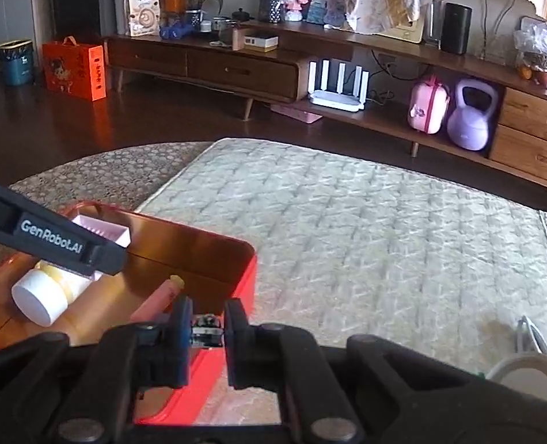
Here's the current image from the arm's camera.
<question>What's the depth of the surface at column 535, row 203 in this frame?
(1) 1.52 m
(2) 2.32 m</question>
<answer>1</answer>
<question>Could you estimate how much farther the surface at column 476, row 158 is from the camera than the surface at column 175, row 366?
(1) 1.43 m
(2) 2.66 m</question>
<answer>1</answer>
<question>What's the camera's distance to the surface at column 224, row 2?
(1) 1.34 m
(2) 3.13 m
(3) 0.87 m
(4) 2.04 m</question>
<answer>4</answer>
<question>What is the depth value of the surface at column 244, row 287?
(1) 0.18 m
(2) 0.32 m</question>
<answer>2</answer>
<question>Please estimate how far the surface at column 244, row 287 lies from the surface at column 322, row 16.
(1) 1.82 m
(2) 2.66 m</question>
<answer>1</answer>
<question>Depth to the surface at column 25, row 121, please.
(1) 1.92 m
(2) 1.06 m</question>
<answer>1</answer>
